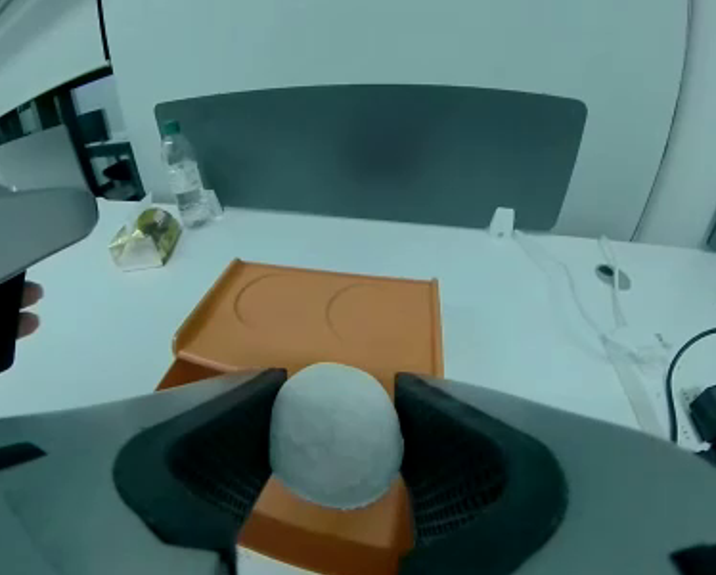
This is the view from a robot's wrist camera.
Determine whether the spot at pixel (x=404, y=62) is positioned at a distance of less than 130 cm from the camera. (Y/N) Y
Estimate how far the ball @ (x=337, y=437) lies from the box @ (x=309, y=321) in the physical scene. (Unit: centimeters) Looks like 21.4 cm.
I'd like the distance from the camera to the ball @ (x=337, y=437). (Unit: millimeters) Close to 88 mm.
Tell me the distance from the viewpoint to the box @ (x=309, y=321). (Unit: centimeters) Somewhere near 29.7 cm.
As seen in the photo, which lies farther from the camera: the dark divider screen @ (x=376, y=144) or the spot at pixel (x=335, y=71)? The spot at pixel (x=335, y=71) is further away.
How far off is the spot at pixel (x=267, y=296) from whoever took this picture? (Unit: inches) About 12.6 in.
